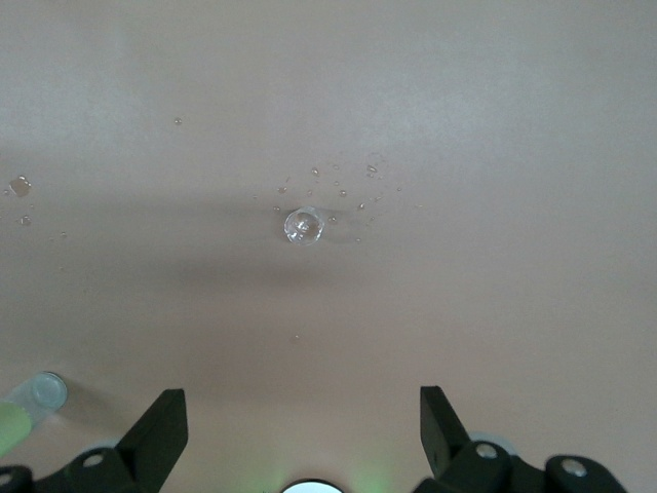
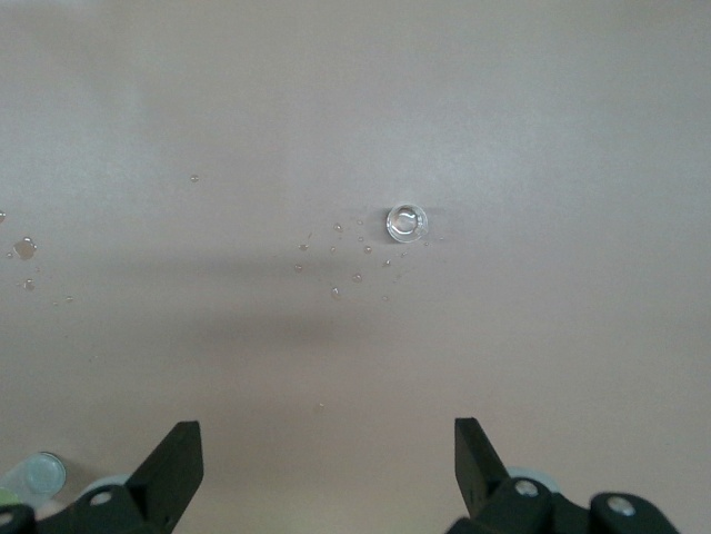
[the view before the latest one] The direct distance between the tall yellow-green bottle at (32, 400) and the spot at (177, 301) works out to 28 cm.
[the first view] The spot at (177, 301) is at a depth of 64 cm.
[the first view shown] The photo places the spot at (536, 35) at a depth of 53 cm.
